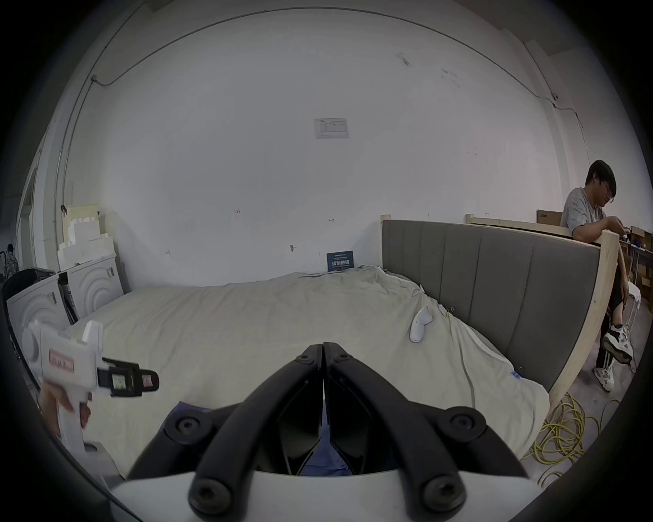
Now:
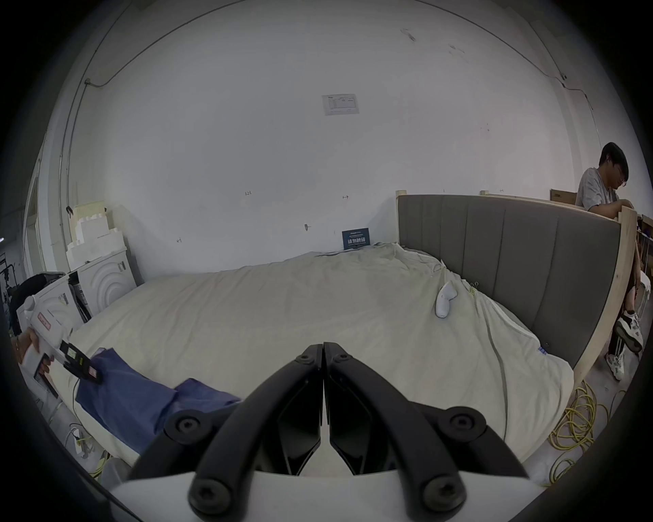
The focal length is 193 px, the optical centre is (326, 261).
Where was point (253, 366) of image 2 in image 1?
[232, 381]
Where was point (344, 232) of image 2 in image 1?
[328, 255]
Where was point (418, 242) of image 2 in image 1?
[399, 266]
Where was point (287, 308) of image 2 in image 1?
[268, 328]
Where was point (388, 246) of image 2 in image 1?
[371, 269]
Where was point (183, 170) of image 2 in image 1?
[176, 183]
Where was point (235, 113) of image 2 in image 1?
[230, 130]
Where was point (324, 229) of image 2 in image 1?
[309, 251]
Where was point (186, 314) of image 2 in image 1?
[171, 327]
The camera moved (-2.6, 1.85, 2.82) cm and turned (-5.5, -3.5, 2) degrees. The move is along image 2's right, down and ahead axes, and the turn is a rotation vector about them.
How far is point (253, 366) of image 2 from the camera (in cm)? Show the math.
Match in image 1: (232, 381)
Lens distortion: too large to triangulate
Depth ≈ 38.9 cm
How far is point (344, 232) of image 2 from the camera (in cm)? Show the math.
Match in image 1: (328, 255)
Lens distortion: small
Corrected for the turn = (328, 255) rotated by (5.5, 3.5, -2) degrees = (339, 236)
Shift in x = 339 - 344 = -5 px, too small to triangulate
Depth ≈ 123.8 cm
